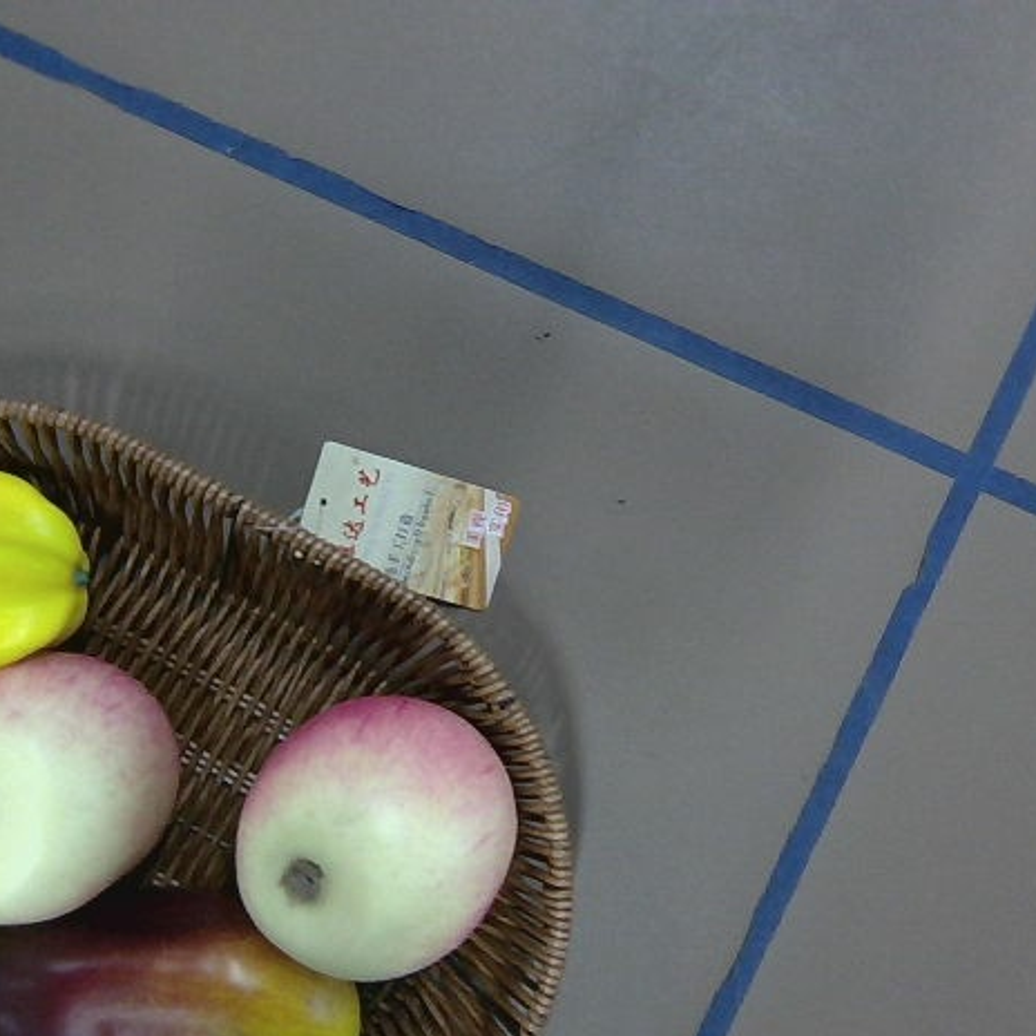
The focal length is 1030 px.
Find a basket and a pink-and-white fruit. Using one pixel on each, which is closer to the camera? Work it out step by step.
Basket: pixel (237, 615), depth ≈ 35.7 cm
Pink-and-white fruit: pixel (376, 836), depth ≈ 28.2 cm
Comparison: 28.2 < 35.7
Answer: pink-and-white fruit
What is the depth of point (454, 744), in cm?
30.7
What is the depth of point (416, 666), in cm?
34.4
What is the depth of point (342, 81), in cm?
36.3
